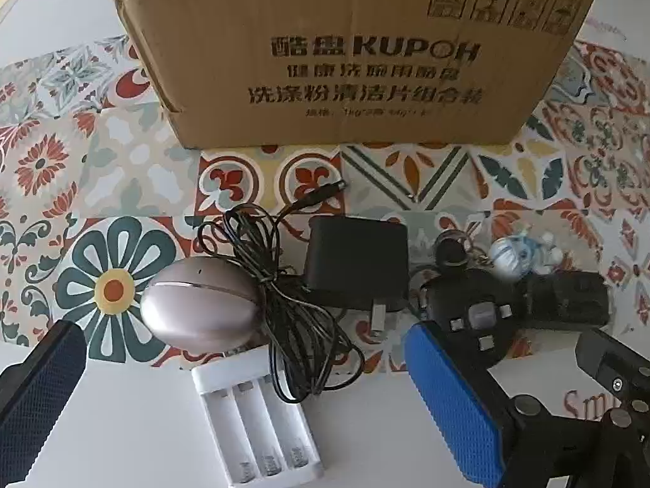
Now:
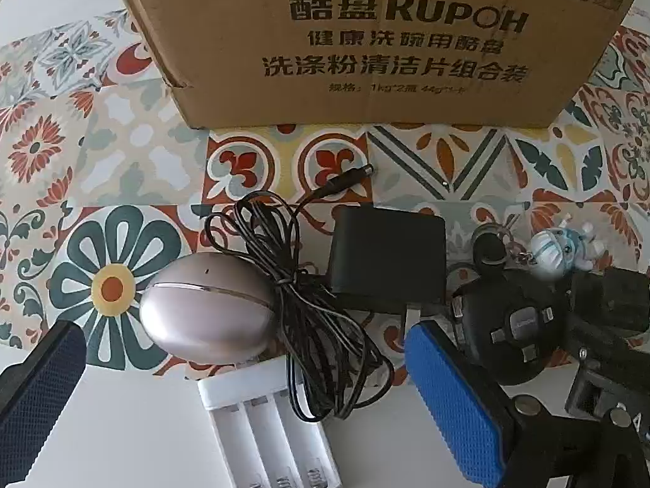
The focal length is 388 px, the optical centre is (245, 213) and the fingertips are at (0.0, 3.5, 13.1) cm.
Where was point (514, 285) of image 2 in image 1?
[474, 283]
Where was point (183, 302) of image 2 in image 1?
[179, 299]
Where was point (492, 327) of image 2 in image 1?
[452, 317]
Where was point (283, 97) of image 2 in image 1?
[266, 121]
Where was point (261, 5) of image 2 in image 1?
[247, 44]
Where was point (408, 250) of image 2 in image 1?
[376, 254]
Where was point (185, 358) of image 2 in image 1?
[181, 348]
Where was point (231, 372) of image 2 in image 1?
[220, 360]
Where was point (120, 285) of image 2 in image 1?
[121, 287]
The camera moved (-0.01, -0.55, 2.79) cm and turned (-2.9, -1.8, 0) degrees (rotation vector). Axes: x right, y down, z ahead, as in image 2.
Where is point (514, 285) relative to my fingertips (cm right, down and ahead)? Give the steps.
Match in image 1: (474, 283)
Lens distortion: too large to triangulate
Depth ~ 13.9 cm
Right of the camera ~ 11.8 cm
Down from the camera ~ 3.2 cm
Offset = (right, down, depth) - fingertips = (11.8, 3.2, 13.9) - (0.0, 3.5, 13.1) = (11.8, -0.3, 0.8) cm
Between the fingers? no
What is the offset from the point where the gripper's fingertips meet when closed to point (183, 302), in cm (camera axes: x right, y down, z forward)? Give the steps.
Match in image 1: (179, 299)
Lens distortion: small
Without the rotation = (179, 299) rotated by (2.9, 1.8, 0) degrees = (192, 278)
Parallax in y = 278 - 302 = -24 px
Pixels from centre = 278 - 213 = 65 px
Depth = (focal length * move down - pixels from centre * move ahead) / parallax = (388 * (-0.55) - 65 * 2.79) / (-24) = (-213.4 - 181.35) / (-24) = -394.75 / (-24) = 16.4 cm
Right of the camera ~ -2.7 cm
Down from the camera ~ 3.9 cm
Offset = (right, down, depth) - fingertips = (-2.7, 3.9, 16.4) - (0.0, 3.5, 13.1) = (-2.7, 0.4, 3.3) cm
Between the fingers? no
